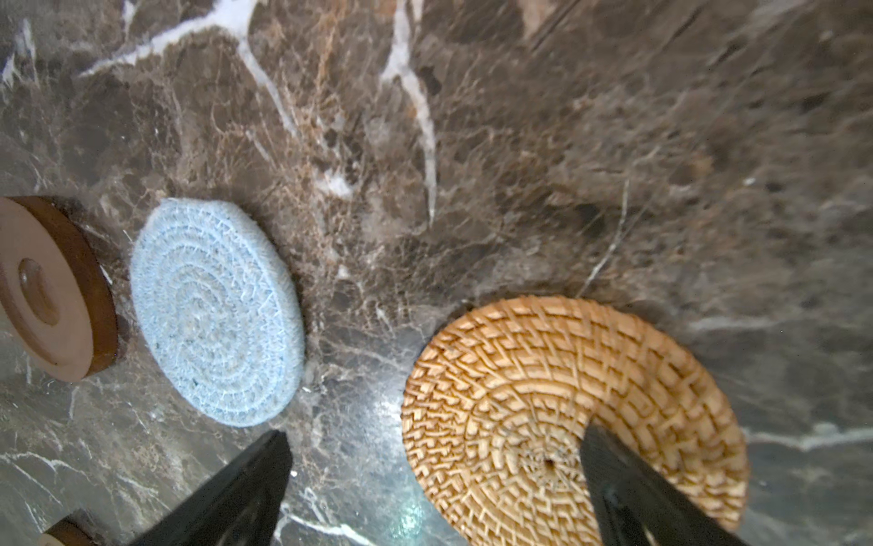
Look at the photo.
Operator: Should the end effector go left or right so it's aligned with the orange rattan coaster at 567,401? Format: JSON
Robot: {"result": "right"}
